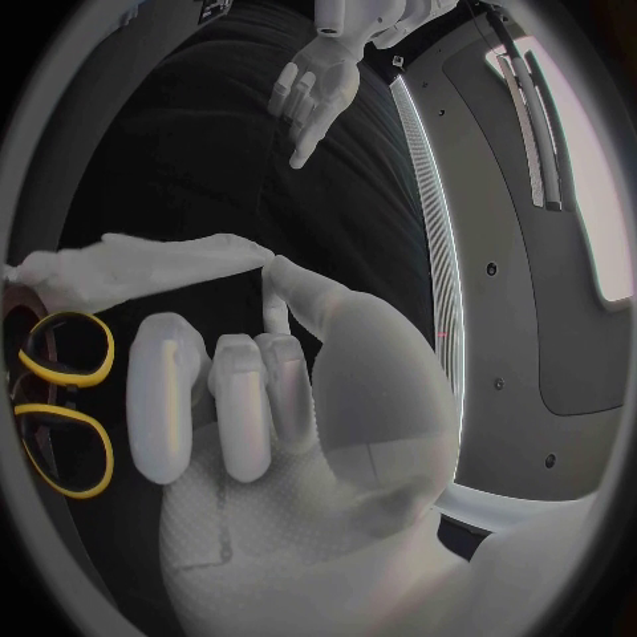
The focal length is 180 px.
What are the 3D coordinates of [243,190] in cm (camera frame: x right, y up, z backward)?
(-23.2, 33.8, -51.2)

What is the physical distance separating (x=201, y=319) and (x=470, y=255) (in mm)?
1617

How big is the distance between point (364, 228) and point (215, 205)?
677 mm

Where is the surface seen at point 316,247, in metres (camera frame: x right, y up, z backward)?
(0.012, 0.217, -0.671)

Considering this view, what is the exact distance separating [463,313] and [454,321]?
88 mm

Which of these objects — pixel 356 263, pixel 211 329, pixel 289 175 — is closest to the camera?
pixel 211 329

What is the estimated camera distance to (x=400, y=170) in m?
1.153

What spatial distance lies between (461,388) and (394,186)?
1.280 metres

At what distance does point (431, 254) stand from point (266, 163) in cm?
135.4

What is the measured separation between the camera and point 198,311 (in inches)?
16.72

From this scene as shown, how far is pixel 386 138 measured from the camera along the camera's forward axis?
1.099 meters

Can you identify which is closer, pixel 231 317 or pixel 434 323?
pixel 231 317

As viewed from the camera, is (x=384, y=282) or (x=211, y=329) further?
(x=384, y=282)

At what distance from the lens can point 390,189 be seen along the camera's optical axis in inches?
40.77

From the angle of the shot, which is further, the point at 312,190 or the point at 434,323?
the point at 434,323

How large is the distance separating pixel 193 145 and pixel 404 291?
3.908 feet

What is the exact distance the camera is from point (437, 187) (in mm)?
1173

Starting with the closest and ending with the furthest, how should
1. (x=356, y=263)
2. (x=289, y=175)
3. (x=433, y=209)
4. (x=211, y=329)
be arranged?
(x=211, y=329)
(x=289, y=175)
(x=356, y=263)
(x=433, y=209)

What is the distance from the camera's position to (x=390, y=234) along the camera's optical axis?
98.2 cm

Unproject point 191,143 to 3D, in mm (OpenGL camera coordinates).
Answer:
(-403, 461, -403)

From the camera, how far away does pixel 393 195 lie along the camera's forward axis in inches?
41.20

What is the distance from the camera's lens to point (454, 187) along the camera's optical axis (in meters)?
1.047

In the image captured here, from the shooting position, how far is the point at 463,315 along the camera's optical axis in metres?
1.052
